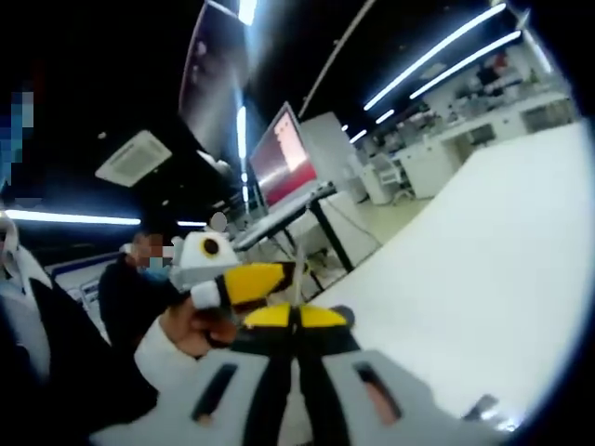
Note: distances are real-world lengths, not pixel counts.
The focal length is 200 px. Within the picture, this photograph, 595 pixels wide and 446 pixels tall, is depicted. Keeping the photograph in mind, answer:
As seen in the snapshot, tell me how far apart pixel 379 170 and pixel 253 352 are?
3.555 m

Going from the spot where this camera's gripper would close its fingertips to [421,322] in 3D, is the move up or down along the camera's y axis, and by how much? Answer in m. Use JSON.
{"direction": "down", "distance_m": 0.066}

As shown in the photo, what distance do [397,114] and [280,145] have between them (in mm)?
4789

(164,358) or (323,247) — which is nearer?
(164,358)

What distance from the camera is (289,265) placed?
0.141 m

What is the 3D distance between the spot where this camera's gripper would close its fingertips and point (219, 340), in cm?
15.6

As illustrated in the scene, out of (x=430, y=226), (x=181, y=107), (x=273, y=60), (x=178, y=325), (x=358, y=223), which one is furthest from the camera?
(x=273, y=60)

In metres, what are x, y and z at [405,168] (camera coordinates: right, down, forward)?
(1.606, -0.756, 2.458)

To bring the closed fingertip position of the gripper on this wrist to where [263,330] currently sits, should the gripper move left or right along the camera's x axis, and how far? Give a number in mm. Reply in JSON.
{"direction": "left", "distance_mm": 27}

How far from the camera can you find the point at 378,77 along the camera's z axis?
3.327 meters

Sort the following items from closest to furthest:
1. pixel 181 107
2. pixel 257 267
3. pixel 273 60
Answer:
pixel 257 267 < pixel 181 107 < pixel 273 60

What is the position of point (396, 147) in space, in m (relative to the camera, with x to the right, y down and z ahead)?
(2.297, -1.671, 3.810)

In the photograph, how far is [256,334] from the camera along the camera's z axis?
7.7 cm

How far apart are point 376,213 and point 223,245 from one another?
329.6cm

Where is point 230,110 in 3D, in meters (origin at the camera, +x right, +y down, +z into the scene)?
(-0.226, -0.378, 0.564)

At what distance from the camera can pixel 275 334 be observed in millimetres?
78

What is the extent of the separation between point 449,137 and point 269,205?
8.099ft

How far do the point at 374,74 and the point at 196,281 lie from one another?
499.6cm

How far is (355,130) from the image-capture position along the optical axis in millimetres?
4668

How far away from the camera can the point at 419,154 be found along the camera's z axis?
2105mm

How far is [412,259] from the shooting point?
0.988 ft

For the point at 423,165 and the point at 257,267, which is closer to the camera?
the point at 257,267

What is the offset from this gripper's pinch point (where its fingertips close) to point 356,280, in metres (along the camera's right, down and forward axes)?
(0.107, 0.062, 0.229)

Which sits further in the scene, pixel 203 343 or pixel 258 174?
pixel 258 174

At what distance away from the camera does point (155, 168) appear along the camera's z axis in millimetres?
2512

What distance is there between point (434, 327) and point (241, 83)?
2.205 ft

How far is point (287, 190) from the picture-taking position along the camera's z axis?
0.594m
